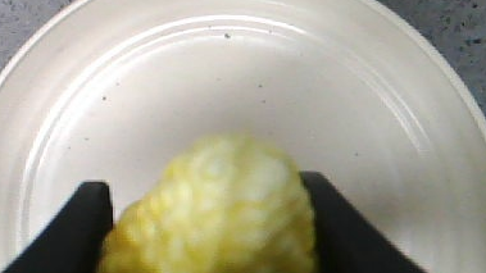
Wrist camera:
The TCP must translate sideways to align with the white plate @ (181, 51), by 0.005 m to the left.
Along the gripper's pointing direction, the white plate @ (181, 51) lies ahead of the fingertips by 0.122 m.
